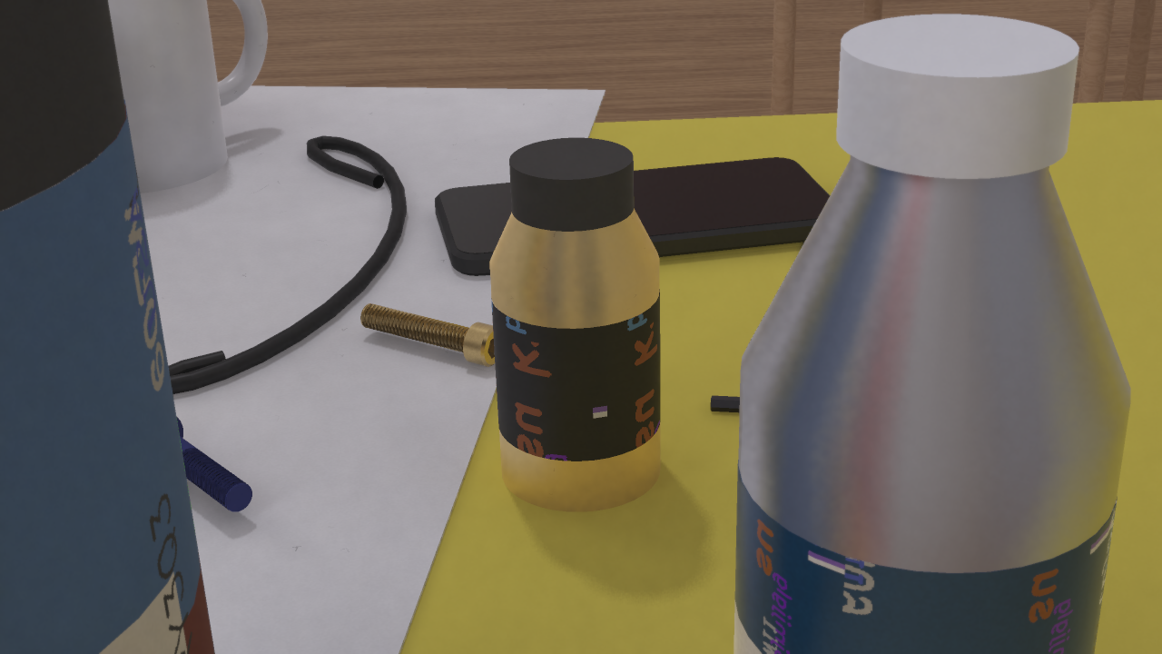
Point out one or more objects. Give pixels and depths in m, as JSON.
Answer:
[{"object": "bolt", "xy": [434, 332], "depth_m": 0.465}]

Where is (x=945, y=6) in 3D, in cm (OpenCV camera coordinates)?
(80.8, -70.9, 339.7)

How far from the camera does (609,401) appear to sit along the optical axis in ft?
1.237

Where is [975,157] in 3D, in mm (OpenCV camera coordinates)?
(49, -21, 189)

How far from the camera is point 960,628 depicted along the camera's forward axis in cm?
20.5

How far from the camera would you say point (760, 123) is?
0.661 meters

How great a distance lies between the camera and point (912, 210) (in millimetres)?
196

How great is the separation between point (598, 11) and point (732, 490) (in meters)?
3.137

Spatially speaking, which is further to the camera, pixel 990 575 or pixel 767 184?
pixel 767 184

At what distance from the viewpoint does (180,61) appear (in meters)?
0.592

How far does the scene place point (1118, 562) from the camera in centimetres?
36.3

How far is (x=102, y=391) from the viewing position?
0.587ft

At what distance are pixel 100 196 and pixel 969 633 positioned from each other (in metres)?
0.125

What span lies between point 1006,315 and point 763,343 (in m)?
0.035

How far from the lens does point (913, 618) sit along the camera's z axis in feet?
0.674

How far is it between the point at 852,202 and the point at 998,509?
0.144 ft

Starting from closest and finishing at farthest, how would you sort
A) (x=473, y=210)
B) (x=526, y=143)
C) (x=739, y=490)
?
(x=739, y=490)
(x=473, y=210)
(x=526, y=143)

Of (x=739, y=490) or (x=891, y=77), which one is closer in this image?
(x=891, y=77)
